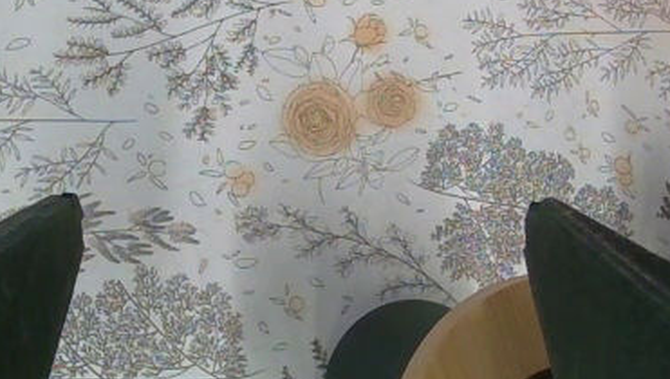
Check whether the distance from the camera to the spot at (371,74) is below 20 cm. No.
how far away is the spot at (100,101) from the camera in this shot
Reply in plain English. In this image, the depth of the spot at (100,101) is roughly 36.7 cm.
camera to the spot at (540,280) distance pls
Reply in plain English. The z-distance from the camera to the spot at (540,280) is 14.3 cm.
